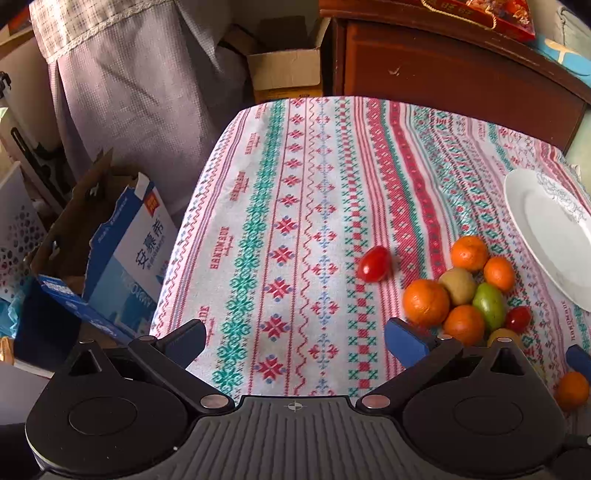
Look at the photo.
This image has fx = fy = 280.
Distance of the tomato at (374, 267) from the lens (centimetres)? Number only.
18.4
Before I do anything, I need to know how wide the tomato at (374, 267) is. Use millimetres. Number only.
22
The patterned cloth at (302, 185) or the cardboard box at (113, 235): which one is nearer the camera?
patterned cloth
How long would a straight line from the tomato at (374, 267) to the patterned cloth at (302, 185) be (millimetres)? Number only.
111
